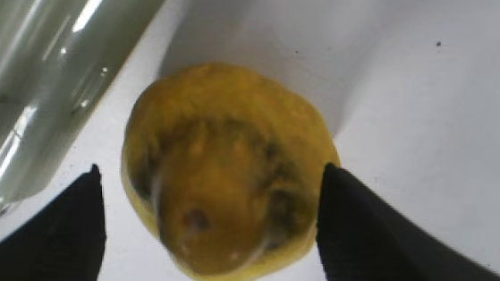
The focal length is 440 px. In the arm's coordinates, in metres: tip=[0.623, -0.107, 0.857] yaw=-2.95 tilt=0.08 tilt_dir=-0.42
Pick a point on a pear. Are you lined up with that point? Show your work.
Pear: at (227, 172)
Spot straight below the gripper: (211, 193)
Gap right in the image ≈ 0.004 m
Gap up in the image ≈ 0.010 m
Image right, in the arm's axes = (cos(yaw), sin(yaw)) = (cos(-2.95), sin(-2.95)) = (-0.982, -0.190)
Image up, in the arm's axes = (-sin(yaw), cos(yaw)) = (0.190, -0.982)
Move = gap right · image right + gap up · image up = 0.004 · (-0.982, -0.190) + 0.010 · (0.190, -0.982) = (-0.002, -0.011) m
Target = tip + move = (0.623, -0.107) + (-0.002, -0.011) = (0.621, -0.118) m
Distance to move = √((-0.002)² + (-0.011)²) = 0.011 m
Lined up (within 0.02 m)? 0.011 < 0.02, so yes
